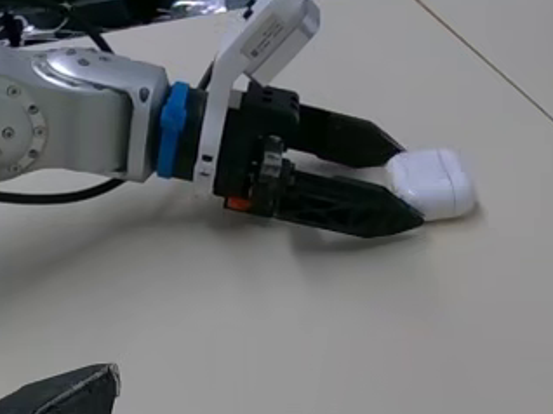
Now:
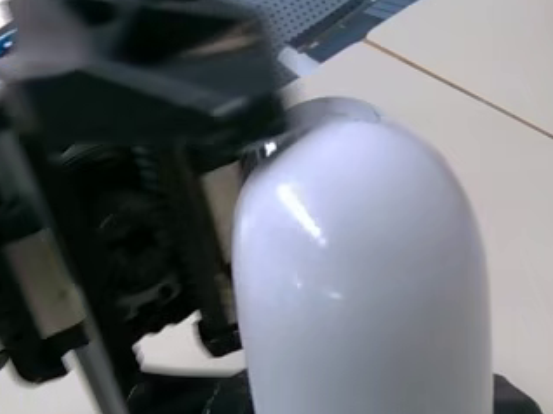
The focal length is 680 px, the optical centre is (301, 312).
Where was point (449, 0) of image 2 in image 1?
out of view
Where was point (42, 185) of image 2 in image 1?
out of view
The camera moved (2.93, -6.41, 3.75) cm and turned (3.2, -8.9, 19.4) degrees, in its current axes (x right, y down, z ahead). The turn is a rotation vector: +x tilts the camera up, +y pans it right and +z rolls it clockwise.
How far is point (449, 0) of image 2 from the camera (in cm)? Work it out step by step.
Same point in image 1: out of view, so can't triangulate
Depth by eye ≈ 60.0 cm
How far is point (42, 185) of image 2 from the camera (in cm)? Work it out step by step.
Same point in image 1: out of view, so can't triangulate
Depth by eye ≈ 12.7 cm
